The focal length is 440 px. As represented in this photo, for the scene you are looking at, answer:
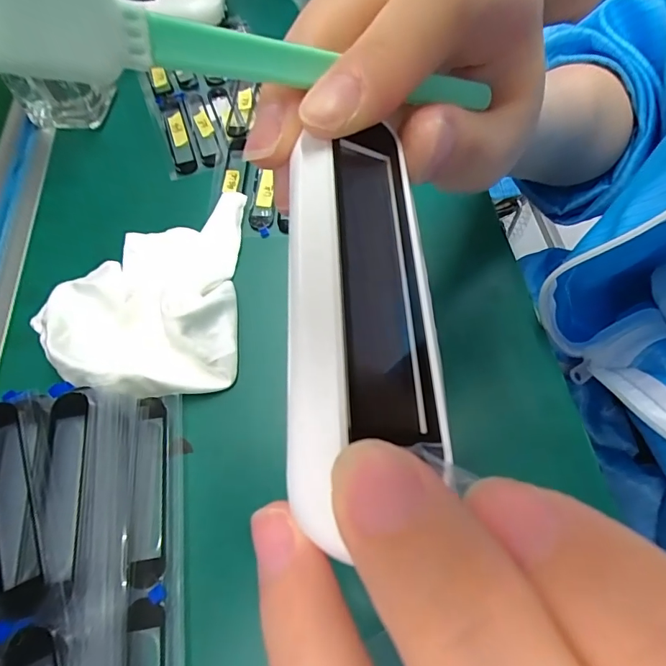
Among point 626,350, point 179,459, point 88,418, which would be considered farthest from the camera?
point 626,350

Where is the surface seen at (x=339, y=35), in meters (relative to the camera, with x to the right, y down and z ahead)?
(0.001, -0.066, 0.097)

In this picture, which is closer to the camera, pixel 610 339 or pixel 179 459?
pixel 179 459

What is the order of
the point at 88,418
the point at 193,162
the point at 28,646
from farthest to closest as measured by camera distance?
the point at 193,162 → the point at 88,418 → the point at 28,646

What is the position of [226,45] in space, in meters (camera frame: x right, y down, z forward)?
(-0.019, -0.051, 0.077)

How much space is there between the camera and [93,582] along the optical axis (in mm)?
158

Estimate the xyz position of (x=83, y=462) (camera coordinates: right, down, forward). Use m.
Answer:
(-0.100, 0.052, 0.176)

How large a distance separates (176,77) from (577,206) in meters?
0.32

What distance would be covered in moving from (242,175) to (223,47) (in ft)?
0.75

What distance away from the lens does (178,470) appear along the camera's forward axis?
0.693 ft

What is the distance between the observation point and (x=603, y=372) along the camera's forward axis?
22.7 centimetres

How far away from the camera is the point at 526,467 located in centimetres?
23.9

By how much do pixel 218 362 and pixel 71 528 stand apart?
0.306 feet

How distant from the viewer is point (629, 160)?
26.6 centimetres

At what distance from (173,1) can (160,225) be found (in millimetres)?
207

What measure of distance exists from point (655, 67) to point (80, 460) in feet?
1.20

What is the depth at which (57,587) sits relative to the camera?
151mm

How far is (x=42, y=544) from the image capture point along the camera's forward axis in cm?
15.7

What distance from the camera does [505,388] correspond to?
0.25 metres

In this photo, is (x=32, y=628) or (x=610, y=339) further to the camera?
(x=610, y=339)

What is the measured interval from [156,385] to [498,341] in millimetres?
188

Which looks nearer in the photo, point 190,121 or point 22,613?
point 22,613

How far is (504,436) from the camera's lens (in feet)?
0.81
